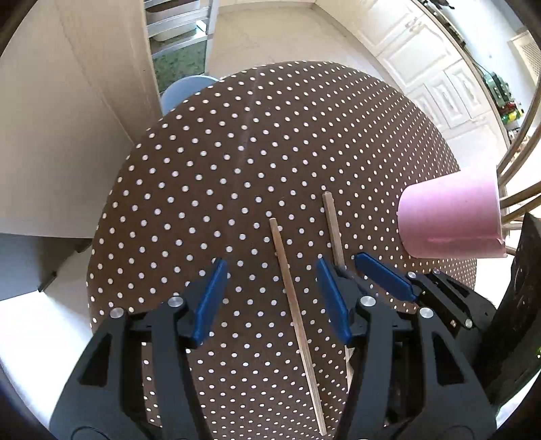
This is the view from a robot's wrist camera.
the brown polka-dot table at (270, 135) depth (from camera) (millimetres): 145
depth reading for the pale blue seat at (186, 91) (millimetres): 599
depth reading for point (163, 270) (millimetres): 111
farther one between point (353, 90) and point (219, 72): point (219, 72)
